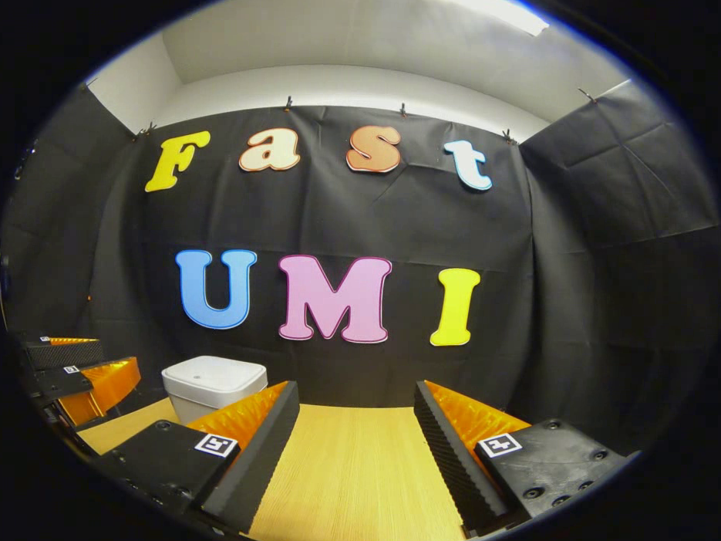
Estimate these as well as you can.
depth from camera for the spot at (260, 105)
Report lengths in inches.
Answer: The depth is 31.7 in.
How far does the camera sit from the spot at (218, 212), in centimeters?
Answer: About 74.3 cm.
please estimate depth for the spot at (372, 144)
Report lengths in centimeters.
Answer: 81.4 cm.
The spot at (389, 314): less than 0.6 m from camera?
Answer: no
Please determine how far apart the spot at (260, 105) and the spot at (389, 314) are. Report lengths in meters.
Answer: It's about 1.160 m.
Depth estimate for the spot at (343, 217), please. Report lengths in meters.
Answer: About 0.777 m.
